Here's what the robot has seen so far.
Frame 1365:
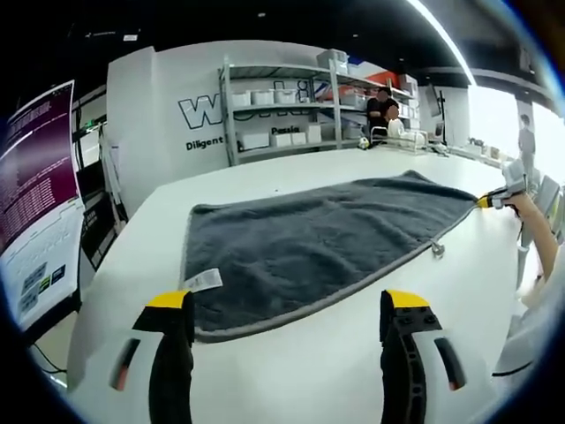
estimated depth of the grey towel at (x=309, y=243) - 27.2cm
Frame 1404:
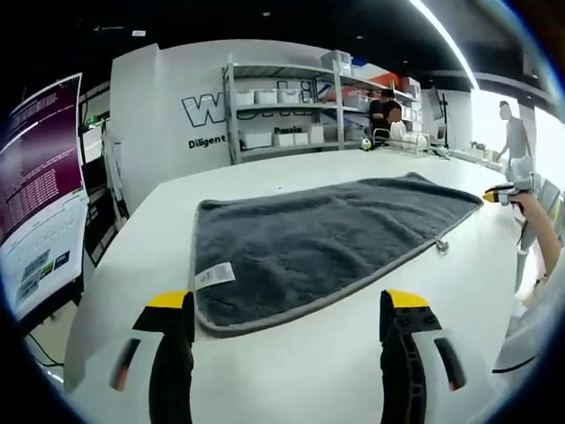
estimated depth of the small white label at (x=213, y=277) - 21.1cm
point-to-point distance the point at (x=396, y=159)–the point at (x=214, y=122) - 234.7cm
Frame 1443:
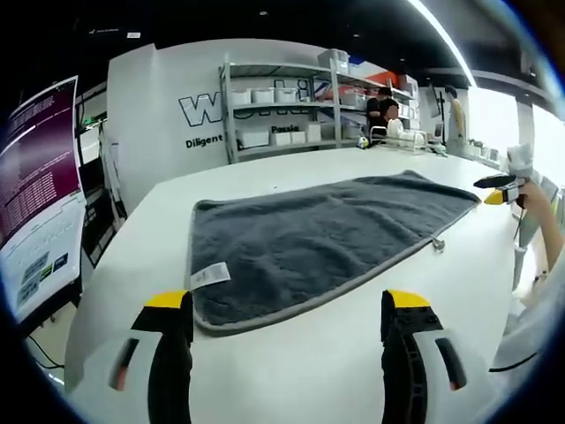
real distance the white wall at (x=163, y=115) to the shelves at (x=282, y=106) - 166.6cm
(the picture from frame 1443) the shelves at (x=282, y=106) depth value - 228.0cm
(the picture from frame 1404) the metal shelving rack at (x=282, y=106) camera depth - 211.2cm
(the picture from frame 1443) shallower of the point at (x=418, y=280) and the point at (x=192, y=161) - The point at (x=418, y=280)
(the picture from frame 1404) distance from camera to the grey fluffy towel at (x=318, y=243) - 26.5cm
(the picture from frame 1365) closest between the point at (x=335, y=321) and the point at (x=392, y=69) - The point at (x=335, y=321)
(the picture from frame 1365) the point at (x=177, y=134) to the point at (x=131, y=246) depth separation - 179.3cm
